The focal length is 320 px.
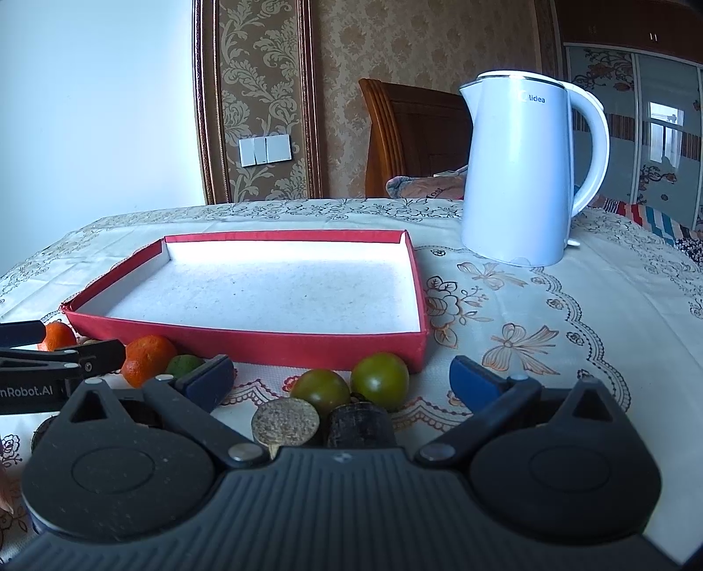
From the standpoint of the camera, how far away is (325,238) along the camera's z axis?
0.364 m

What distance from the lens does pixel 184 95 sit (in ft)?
2.585

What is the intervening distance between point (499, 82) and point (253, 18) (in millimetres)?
900

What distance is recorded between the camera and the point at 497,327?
0.241 metres

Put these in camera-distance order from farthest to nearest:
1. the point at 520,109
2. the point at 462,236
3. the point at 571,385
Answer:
the point at 462,236 > the point at 520,109 > the point at 571,385

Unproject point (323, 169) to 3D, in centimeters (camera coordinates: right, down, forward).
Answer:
(-6.3, -39.4, 115.0)

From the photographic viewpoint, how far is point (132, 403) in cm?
6.7

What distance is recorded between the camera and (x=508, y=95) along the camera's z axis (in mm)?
290

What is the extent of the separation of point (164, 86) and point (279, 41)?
396 mm

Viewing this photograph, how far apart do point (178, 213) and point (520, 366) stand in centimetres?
71.0

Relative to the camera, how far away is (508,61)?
1.636 metres

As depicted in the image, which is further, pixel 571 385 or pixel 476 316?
pixel 476 316

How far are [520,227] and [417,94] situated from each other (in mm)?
1174

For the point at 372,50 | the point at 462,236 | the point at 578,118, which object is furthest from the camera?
the point at 578,118

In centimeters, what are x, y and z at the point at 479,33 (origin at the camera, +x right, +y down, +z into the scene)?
(81.6, -144.3, 140.3)

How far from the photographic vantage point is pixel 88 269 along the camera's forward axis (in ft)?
1.312

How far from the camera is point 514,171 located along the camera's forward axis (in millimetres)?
320

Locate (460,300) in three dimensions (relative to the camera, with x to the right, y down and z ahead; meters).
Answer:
(0.108, 0.021, 0.283)

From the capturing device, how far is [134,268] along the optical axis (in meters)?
0.335

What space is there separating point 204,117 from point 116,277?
28.08 inches

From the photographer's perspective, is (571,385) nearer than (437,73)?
Yes

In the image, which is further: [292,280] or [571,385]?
[292,280]

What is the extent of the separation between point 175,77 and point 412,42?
41.21 inches
